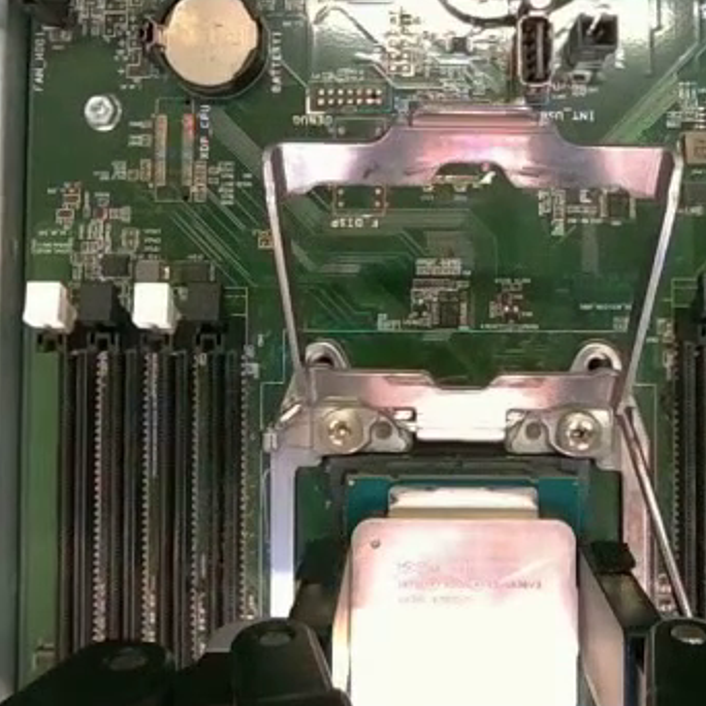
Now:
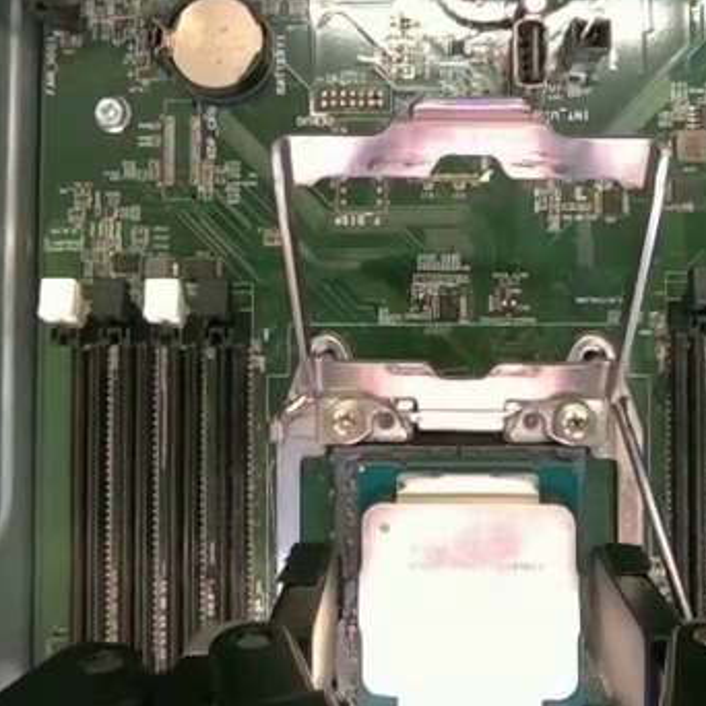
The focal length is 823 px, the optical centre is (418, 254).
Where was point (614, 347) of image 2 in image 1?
[620, 356]
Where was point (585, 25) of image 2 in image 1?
[591, 22]
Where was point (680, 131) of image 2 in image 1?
[688, 132]
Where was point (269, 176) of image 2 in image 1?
[262, 181]
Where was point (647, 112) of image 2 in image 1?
[654, 112]
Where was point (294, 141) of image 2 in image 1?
[287, 149]
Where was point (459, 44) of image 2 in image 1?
[461, 41]
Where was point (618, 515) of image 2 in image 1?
[622, 528]
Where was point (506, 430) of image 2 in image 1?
[508, 440]
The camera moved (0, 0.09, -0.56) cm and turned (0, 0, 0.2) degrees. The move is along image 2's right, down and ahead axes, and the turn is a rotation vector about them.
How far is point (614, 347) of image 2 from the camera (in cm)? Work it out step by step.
Same point in image 1: (620, 356)
Lens distortion: small
Corrected for the turn = (620, 356) rotated by (0, 0, -0.2) degrees = (620, 355)
Shift in y = 355 - 347 = 8 px, too small to triangulate
Depth by eye ~ 17.0 cm
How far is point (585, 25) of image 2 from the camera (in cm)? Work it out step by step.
Same point in image 1: (591, 22)
Lens distortion: small
Corrected for the turn = (591, 22) rotated by (0, 0, -0.2) degrees = (590, 21)
Shift in x = 590 - 585 = 5 px, too small to triangulate
Depth by eye ~ 16.6 cm
